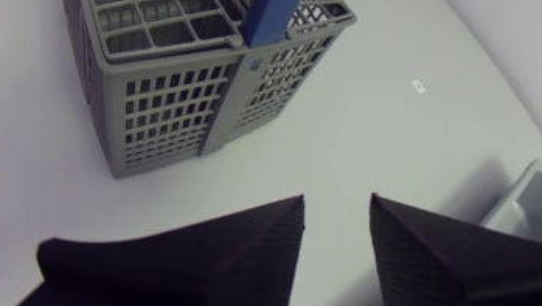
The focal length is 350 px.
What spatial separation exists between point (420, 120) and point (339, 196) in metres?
0.153

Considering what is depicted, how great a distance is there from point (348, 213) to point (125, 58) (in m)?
0.206

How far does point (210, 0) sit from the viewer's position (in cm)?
16.1

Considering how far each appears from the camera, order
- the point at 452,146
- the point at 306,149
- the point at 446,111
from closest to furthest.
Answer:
the point at 306,149 < the point at 452,146 < the point at 446,111

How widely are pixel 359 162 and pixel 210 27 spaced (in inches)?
7.61

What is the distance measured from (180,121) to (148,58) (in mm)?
59

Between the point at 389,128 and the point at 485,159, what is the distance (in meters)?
0.152

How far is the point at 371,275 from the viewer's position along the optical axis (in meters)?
0.254

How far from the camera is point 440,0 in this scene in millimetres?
551

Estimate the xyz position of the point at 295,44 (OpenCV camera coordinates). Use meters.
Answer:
(0.012, -0.056, 0.178)

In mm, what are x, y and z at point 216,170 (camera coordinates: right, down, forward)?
(-39, 13, 253)

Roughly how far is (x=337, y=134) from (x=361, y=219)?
80mm

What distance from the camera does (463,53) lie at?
19.10 inches

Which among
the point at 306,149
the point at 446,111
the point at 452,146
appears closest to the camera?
the point at 306,149

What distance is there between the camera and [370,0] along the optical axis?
446 mm

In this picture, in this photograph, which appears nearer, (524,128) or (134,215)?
(134,215)

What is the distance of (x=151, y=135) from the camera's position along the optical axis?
0.190 m

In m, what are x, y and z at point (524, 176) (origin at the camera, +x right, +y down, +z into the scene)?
(0.259, 0.032, 0.299)

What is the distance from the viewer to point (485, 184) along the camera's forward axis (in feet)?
1.162

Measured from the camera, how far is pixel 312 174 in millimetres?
281

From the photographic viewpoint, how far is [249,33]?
0.507 ft

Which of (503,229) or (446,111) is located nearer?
(503,229)
